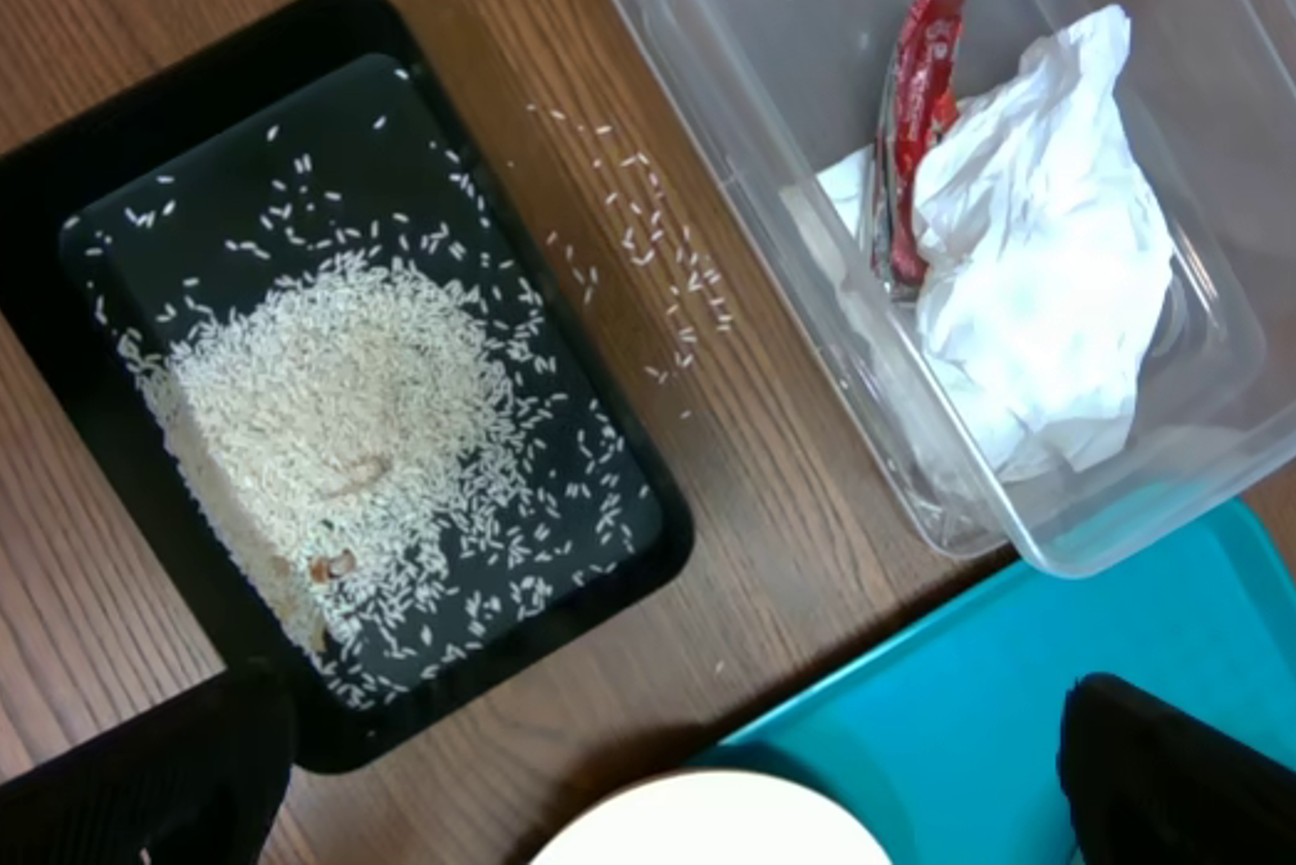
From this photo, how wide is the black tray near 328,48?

19.6 cm.

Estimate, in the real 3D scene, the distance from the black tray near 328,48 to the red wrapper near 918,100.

24.8 cm.

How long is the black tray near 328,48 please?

27.4 cm.

